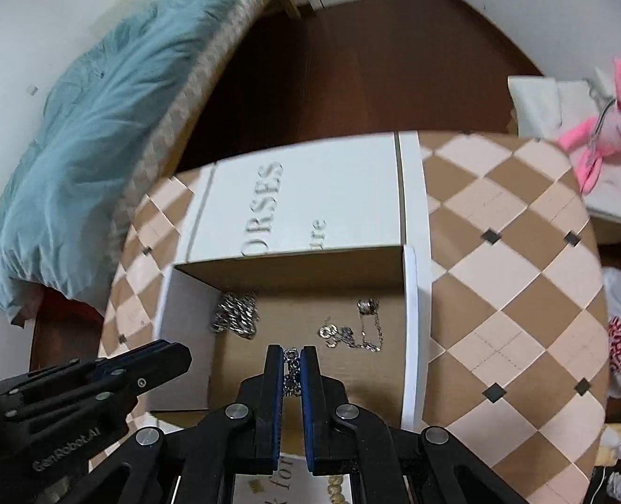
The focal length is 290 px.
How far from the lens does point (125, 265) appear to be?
347 mm

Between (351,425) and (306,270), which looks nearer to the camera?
(351,425)

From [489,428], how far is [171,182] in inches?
18.11

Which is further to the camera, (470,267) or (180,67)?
(180,67)

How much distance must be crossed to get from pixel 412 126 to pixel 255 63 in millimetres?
1076

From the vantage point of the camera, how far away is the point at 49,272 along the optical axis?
0.310 metres

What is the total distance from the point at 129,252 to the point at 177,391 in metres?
0.247

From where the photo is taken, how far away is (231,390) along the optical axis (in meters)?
0.223

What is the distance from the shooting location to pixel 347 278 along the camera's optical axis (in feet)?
0.673

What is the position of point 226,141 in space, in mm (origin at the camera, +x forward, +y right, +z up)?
(1123, -343, 470)

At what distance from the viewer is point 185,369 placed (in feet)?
0.489

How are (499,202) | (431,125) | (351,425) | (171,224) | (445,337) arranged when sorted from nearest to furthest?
(351,425), (445,337), (499,202), (171,224), (431,125)

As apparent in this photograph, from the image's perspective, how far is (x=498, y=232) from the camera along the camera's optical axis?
201 millimetres

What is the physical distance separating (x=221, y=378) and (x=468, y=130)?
0.944 meters

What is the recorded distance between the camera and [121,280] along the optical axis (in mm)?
338

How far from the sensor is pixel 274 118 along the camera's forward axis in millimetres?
1078

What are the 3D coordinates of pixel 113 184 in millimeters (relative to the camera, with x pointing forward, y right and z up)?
(396, -323, 122)

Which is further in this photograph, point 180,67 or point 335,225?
point 180,67

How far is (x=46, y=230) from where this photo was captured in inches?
11.80

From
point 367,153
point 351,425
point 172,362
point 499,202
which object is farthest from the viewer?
point 367,153

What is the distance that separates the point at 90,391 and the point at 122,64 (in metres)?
0.824

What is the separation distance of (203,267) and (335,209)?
0.415 feet

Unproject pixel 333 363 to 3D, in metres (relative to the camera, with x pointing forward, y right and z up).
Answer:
(0.206, 0.018, -0.083)
